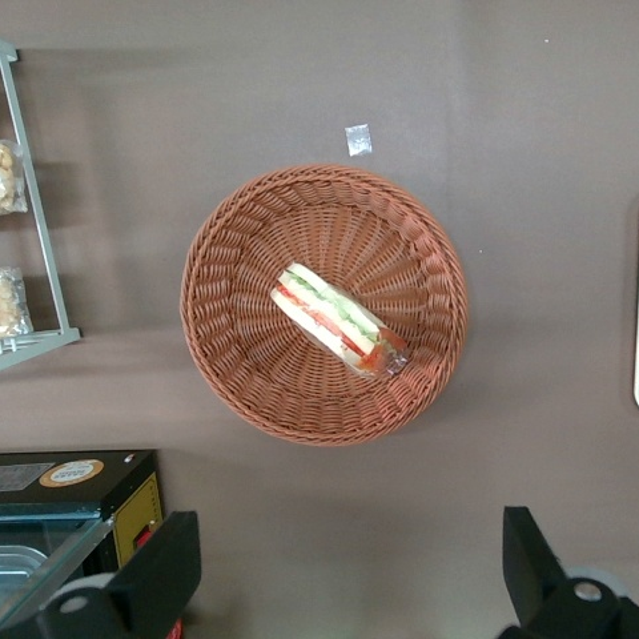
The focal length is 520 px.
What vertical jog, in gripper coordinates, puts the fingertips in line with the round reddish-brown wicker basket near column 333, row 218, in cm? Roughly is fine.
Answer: up: 10
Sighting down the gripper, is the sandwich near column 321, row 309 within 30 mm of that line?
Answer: no
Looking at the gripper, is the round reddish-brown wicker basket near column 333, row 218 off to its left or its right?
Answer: left
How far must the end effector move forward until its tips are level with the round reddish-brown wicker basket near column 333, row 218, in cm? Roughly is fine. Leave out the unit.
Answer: 42
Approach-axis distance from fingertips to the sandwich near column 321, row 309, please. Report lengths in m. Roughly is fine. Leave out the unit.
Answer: 0.35
